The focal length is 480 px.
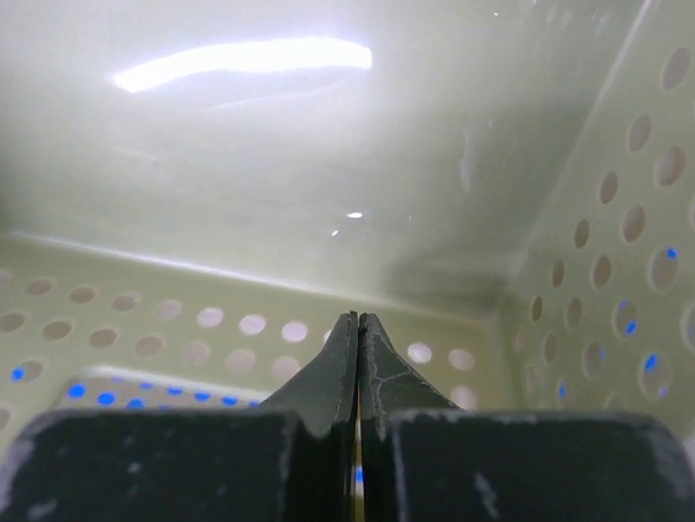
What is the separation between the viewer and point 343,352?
10.7 cm

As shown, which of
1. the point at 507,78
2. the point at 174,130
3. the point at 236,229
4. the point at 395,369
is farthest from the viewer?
the point at 236,229

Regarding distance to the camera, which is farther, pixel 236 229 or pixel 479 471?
pixel 236 229

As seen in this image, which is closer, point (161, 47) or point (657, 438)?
point (657, 438)

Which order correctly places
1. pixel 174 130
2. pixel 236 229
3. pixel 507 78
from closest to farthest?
pixel 507 78, pixel 174 130, pixel 236 229

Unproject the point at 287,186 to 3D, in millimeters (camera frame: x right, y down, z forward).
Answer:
(-25, -31, 201)

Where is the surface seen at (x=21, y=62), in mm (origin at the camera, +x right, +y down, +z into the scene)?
(-117, -71, 175)

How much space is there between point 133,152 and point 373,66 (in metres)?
0.10

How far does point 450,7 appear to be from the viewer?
0.482 feet

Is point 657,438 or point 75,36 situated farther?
point 75,36

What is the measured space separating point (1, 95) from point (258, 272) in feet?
0.40

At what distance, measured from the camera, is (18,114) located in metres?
0.19

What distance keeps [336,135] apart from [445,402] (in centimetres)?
12.6

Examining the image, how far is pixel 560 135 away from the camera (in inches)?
6.77

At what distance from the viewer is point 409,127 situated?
0.580 feet

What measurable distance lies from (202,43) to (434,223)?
0.11 m

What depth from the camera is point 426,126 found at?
176mm

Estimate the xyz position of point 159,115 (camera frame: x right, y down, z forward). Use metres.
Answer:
(-0.071, -0.055, 0.184)

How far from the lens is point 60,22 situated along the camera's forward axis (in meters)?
0.16

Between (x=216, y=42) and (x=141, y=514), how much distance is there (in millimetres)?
162

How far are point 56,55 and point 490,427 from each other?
0.20 metres

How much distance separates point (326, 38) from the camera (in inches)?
6.19

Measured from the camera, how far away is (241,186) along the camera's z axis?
0.669 feet
